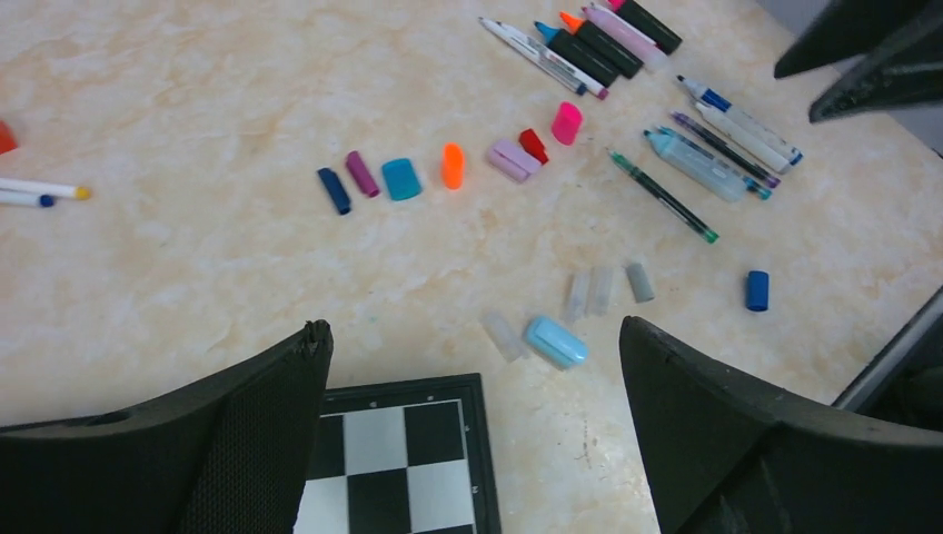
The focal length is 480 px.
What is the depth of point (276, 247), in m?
0.369
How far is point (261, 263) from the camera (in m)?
0.363
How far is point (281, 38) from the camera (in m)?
0.449
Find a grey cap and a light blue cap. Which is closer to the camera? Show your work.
Grey cap: at (641, 280), depth ≈ 38.3 cm
Light blue cap: at (555, 340), depth ≈ 34.7 cm
Depths: 34.7 < 38.3
Closer: light blue cap
